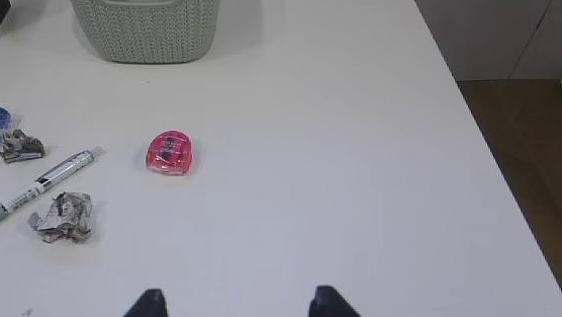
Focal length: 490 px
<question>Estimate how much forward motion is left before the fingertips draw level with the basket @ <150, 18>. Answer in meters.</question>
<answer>0.404 m</answer>
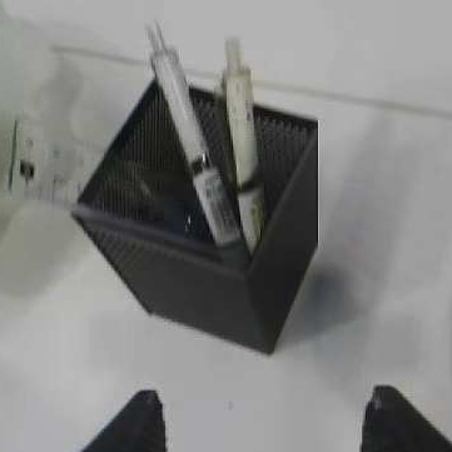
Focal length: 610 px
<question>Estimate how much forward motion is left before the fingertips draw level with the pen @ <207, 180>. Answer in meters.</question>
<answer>0.130 m</answer>
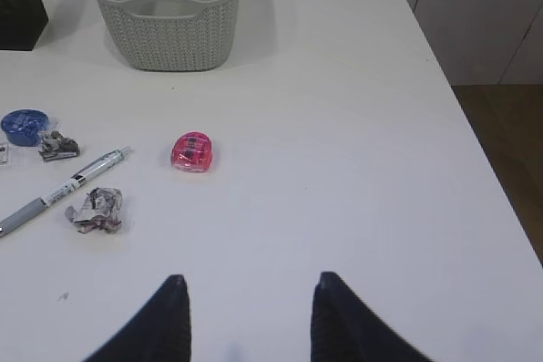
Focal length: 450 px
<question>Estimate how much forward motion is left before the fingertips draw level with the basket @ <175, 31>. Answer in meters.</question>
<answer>0.403 m</answer>
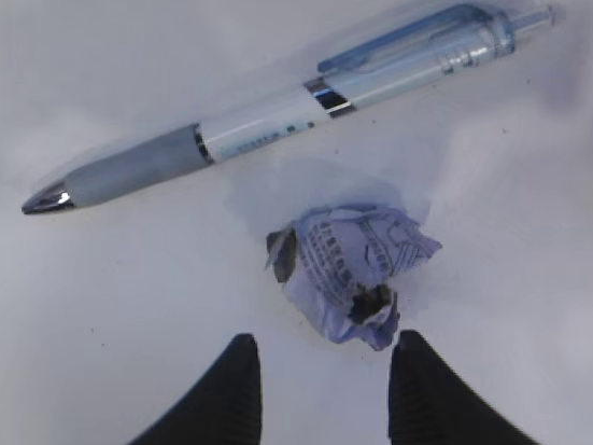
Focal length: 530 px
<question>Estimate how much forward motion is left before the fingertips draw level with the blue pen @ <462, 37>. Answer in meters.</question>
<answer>0.041 m</answer>
